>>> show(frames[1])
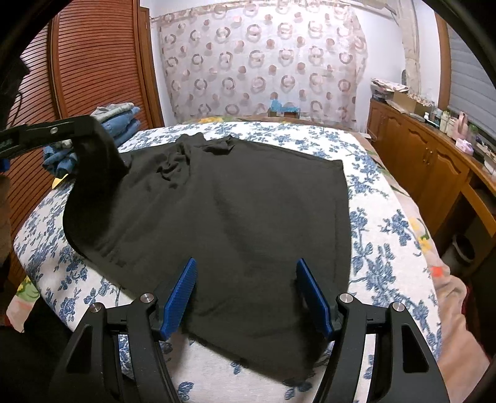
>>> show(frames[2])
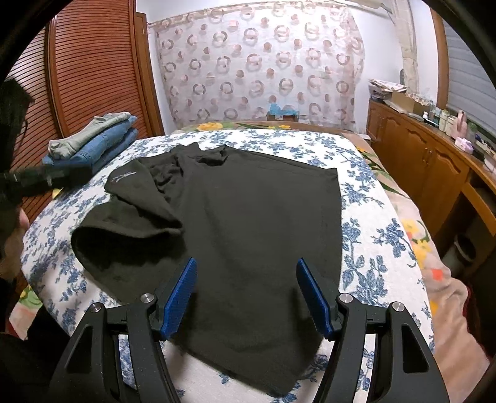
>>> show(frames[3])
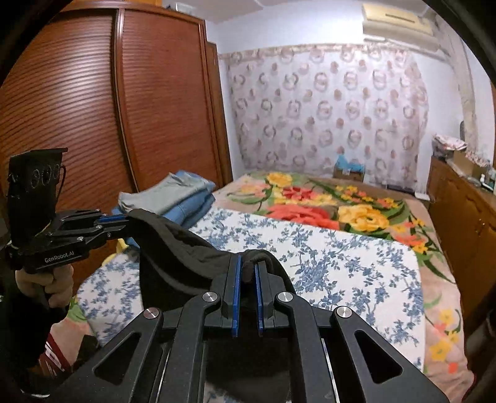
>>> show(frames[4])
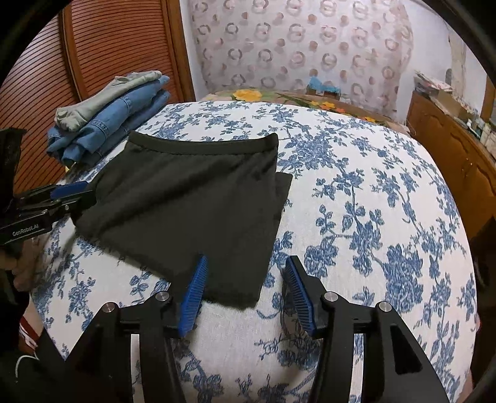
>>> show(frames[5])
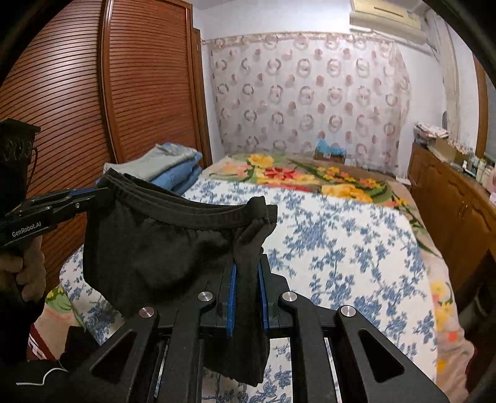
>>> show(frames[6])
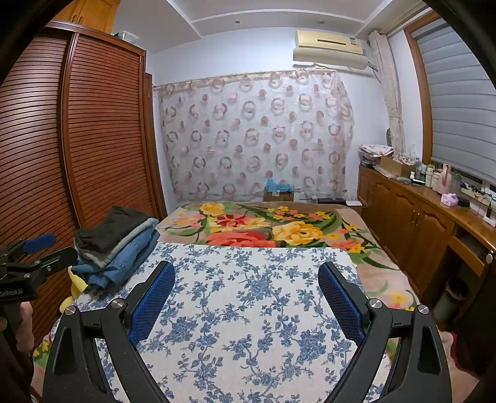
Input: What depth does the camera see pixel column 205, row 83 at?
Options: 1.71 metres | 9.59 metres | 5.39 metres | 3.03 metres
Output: 1.71 metres
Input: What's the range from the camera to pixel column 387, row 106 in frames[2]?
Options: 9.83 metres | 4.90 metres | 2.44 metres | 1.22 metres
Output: 1.22 metres
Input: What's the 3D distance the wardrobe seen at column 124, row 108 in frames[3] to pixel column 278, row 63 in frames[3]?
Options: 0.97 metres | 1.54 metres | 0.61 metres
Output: 1.54 metres
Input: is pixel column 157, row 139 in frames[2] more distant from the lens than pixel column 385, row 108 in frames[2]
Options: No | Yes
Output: No
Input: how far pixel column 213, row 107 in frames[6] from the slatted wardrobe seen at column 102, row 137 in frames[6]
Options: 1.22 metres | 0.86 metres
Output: 1.22 metres
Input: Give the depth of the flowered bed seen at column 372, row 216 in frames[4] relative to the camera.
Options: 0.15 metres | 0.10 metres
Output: 0.15 metres
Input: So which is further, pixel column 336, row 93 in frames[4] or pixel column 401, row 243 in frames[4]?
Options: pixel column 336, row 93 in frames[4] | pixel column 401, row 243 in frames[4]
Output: pixel column 336, row 93 in frames[4]
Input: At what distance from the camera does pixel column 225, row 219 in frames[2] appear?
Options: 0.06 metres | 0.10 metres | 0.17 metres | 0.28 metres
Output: 0.17 metres
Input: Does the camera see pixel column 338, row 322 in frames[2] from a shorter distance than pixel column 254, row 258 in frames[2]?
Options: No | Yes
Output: Yes
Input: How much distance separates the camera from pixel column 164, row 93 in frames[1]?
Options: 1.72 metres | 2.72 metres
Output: 1.72 metres
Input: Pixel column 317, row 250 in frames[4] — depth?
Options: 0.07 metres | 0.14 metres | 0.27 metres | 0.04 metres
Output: 0.14 metres
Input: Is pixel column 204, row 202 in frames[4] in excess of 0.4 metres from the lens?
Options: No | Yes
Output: No
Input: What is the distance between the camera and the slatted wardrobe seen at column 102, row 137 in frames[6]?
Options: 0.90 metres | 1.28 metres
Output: 0.90 metres
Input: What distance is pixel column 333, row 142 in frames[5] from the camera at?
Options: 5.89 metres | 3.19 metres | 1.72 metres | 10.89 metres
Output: 1.72 metres
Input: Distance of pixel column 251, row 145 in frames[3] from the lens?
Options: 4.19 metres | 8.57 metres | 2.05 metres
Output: 2.05 metres
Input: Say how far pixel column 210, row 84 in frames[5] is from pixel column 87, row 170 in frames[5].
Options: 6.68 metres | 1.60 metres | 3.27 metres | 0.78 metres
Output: 1.60 metres
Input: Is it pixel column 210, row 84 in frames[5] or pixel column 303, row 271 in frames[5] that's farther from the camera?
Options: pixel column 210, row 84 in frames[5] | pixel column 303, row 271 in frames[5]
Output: pixel column 210, row 84 in frames[5]
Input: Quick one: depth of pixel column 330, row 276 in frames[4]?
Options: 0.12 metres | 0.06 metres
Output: 0.12 metres
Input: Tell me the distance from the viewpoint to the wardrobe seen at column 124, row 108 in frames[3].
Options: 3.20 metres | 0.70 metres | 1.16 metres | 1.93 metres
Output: 0.70 metres
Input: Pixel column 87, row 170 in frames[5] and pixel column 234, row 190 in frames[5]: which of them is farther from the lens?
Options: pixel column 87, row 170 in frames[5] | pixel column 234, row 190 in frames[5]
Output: pixel column 87, row 170 in frames[5]
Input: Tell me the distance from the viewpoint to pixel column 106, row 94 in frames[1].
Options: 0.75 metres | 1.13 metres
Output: 0.75 metres
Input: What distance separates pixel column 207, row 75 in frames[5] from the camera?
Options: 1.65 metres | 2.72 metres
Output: 1.65 metres
